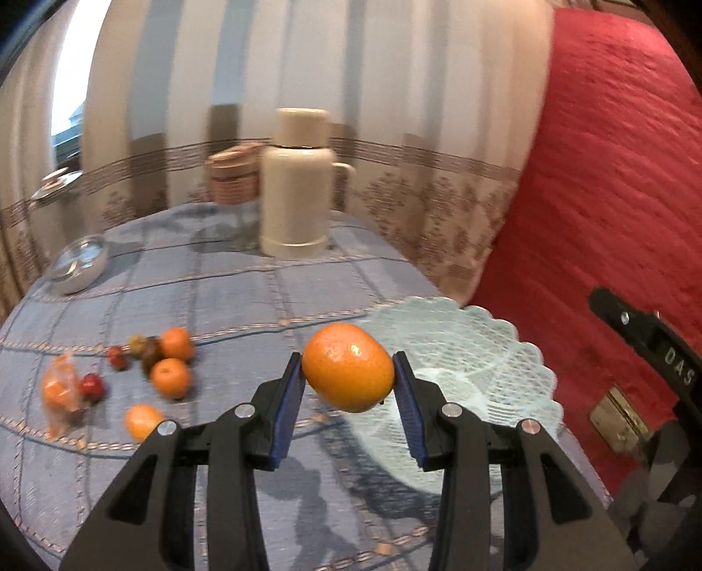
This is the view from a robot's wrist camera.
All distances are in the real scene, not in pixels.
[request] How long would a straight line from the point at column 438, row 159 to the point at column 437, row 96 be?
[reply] That's roughly 18.9 centimetres.
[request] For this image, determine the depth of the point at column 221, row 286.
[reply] It's about 35.3 centimetres away.
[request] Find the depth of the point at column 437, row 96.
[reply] The depth is 57.5 centimetres.
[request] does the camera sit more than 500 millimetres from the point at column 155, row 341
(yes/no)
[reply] no
